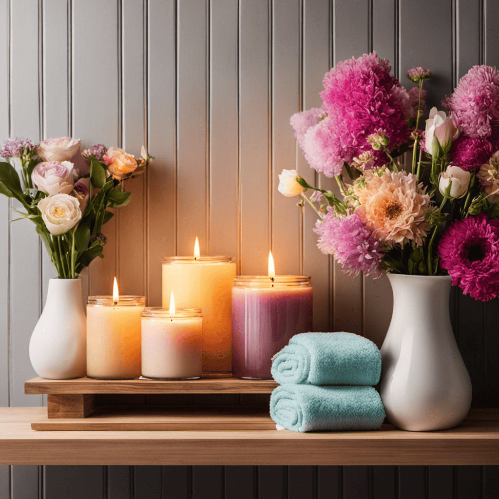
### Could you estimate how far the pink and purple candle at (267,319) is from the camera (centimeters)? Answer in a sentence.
The picture puts the pink and purple candle at (267,319) at a depth of 96.8cm.

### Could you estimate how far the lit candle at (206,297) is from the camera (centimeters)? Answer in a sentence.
The picture puts the lit candle at (206,297) at a depth of 100.9cm.

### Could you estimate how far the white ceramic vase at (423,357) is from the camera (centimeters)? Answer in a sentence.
The picture puts the white ceramic vase at (423,357) at a depth of 91.2cm.

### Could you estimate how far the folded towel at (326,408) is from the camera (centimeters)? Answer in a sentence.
The picture puts the folded towel at (326,408) at a depth of 89.5cm.

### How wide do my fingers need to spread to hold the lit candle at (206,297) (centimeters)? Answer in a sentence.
The true width of the lit candle at (206,297) is 9.5cm.

